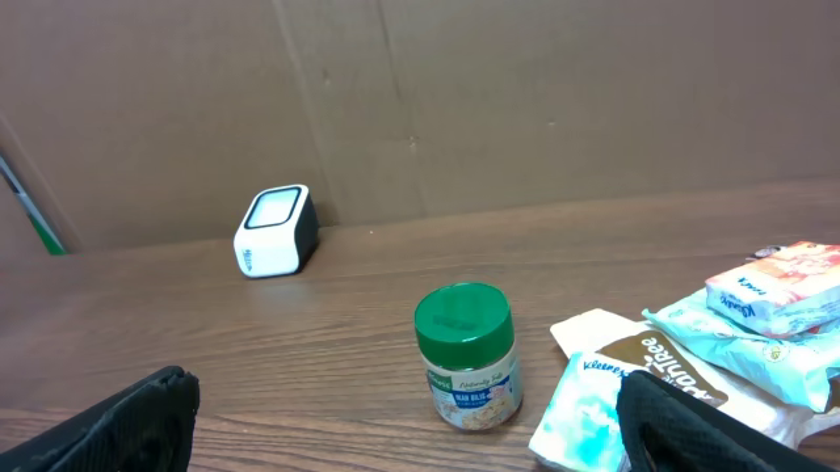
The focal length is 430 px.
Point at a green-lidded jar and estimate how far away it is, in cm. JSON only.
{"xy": [462, 315], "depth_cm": 28.1}
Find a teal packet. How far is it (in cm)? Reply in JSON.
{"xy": [792, 365], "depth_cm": 21.6}
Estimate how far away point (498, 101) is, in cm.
56.4
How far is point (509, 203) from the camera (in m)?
0.63
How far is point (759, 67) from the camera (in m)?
0.48
